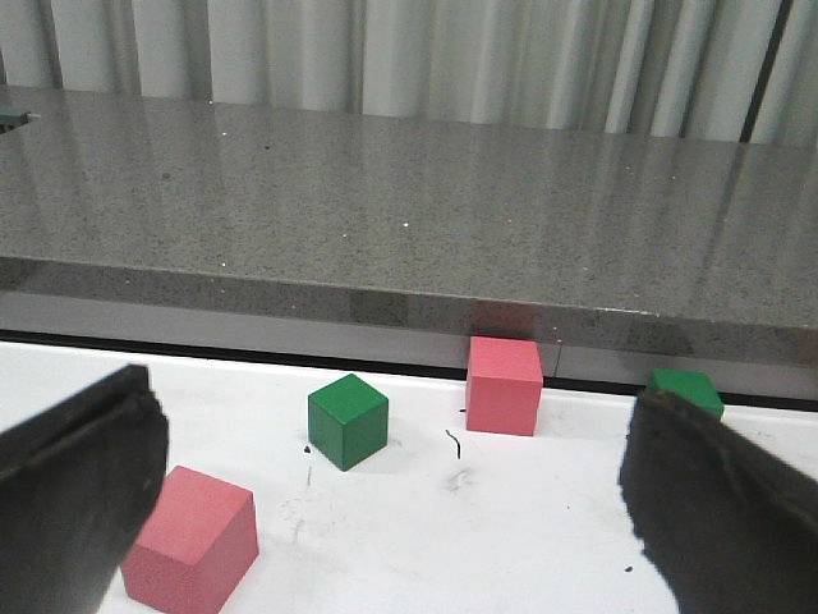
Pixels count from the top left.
gripper aperture needed for the green cube at pixel (348, 420)? A rough figure will do. Tell me briefly. -> roughly 76 millimeters
Is the pink cube at pixel (196, 539) nearer the camera than the green cube at pixel (348, 420), or is it the reverse? Answer in a sentence. -> I'd say the pink cube.
Estimate, in the real 3D scene, the distance from the green cube at pixel (348, 420) to the pink cube at pixel (196, 539). A rough figure will do. Tell me briefly. -> Around 144 millimeters.
